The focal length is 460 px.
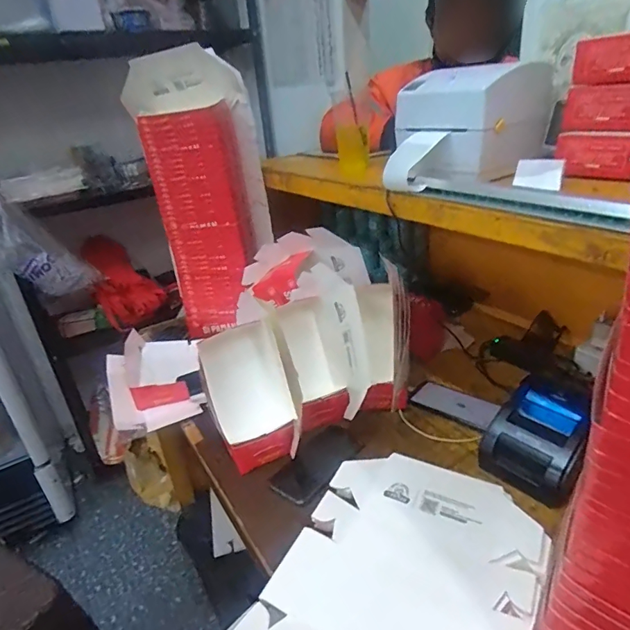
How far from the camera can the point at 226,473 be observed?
858 mm

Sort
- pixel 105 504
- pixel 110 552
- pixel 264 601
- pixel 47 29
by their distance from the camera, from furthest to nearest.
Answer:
pixel 105 504
pixel 110 552
pixel 47 29
pixel 264 601

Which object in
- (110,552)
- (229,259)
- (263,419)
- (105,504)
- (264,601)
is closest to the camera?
(264,601)

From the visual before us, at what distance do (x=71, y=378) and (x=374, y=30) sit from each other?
1.656 m

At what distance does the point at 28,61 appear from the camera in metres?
1.521

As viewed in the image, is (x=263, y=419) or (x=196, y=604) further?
(x=196, y=604)

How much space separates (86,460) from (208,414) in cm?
159.7

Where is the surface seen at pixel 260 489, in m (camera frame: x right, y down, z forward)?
(-0.100, 0.320, 0.836)

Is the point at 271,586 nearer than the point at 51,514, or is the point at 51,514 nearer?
the point at 271,586

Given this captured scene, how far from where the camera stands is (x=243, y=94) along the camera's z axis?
3.452ft

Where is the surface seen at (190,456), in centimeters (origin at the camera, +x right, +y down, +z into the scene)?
(-47.7, 54.1, 174.4)

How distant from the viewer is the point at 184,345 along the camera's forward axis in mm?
1144

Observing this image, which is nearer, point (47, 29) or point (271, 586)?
point (271, 586)

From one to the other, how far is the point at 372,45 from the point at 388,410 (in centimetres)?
126.7

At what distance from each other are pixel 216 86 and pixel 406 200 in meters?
0.545

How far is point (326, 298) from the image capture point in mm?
874

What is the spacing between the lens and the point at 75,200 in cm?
162.8

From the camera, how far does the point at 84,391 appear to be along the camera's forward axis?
184.7cm

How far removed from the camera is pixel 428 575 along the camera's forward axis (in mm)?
566

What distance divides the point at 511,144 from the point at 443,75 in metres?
0.161

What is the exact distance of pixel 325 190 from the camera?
98.5 cm

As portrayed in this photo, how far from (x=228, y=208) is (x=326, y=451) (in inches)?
22.89

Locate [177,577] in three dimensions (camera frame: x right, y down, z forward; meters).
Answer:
(-0.449, 0.860, 1.490)
